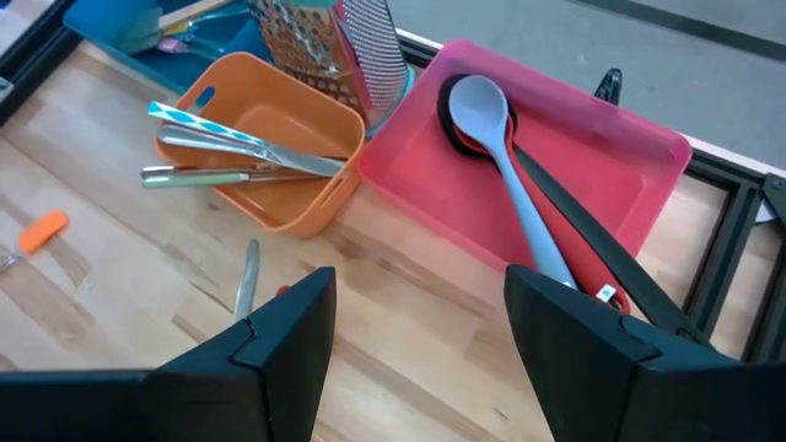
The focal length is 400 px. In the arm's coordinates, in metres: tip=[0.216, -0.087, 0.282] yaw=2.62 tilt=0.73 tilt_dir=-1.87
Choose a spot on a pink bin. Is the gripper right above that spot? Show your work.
Pink bin: at (639, 173)
Going straight down, the gripper lands at: (462, 343)
Gap right in the picture ≈ 0.189 m
Gap up in the picture ≈ 0.164 m
Picture right, in the arm's axes = (cos(yaw), sin(yaw)) = (cos(2.62), sin(2.62)) = (-0.867, 0.498)
Picture up, in the arm's axes = (-sin(yaw), cos(yaw)) = (-0.498, -0.867)
Move = gap right · picture right + gap up · picture up = 0.189 · (-0.867, 0.498) + 0.164 · (-0.498, -0.867) = (-0.246, -0.048) m
New position = tip + move = (0.216, -0.087) + (-0.246, -0.048) = (-0.030, -0.135) m
Distance to move = √((-0.246)² + (-0.048)²) = 0.251 m
Lined up (within 0.02 m)? 0.251 ≥ 0.02, so no
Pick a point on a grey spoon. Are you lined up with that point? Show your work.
Grey spoon: at (504, 161)
Going straight down, the gripper lands at: (462, 343)
Gap right in the picture ≈ 0.051 m
Gap up in the picture ≈ 0.161 m
Picture right, in the arm's axes = (cos(yaw), sin(yaw)) = (cos(2.62), sin(2.62)) = (-0.867, 0.498)
Picture up, in the arm's axes = (-sin(yaw), cos(yaw)) = (-0.498, -0.867)
Move = gap right · picture right + gap up · picture up = 0.051 · (-0.867, 0.498) + 0.161 · (-0.498, -0.867) = (-0.124, -0.114) m
New position = tip + move = (0.216, -0.087) + (-0.124, -0.114) = (0.092, -0.201) m
Distance to move = √((-0.124)² + (-0.114)²) = 0.168 m
Lined up (within 0.02 m)? 0.168 ≥ 0.02, so no
